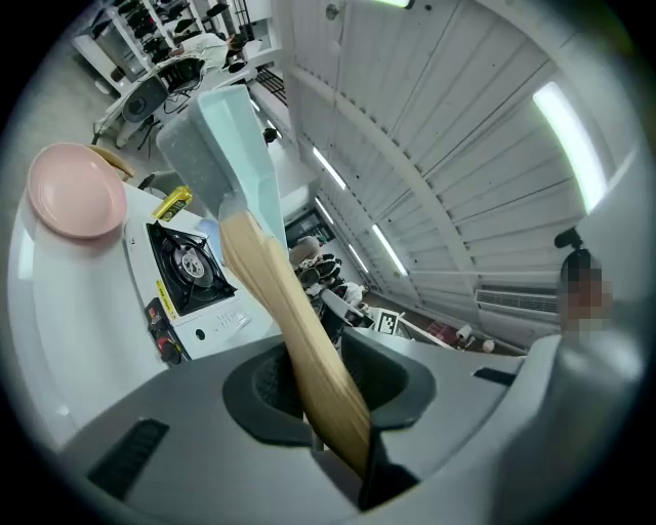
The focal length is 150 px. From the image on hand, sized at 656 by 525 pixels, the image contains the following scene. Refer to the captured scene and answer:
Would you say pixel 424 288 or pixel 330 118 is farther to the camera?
pixel 424 288

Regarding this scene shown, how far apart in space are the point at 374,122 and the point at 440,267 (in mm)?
2683

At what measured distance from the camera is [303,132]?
389.1cm

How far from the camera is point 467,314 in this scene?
90.41 inches

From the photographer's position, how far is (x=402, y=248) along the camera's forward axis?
3408 millimetres

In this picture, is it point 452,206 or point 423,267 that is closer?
point 452,206

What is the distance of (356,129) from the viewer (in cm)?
222.7

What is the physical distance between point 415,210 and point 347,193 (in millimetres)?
2203

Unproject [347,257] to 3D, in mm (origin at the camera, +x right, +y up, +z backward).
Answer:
(728, 90, -5548)

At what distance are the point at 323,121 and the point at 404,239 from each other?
3.216m

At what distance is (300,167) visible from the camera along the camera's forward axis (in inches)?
189.72

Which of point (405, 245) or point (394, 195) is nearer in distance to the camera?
point (394, 195)

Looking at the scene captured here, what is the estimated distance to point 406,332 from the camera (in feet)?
7.828

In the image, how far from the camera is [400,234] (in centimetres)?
314.3

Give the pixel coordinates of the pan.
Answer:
(231,145)

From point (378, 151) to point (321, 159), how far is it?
1.448m

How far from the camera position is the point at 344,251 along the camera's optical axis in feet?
18.210

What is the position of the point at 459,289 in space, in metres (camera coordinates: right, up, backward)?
(2.381, -0.531, -2.268)
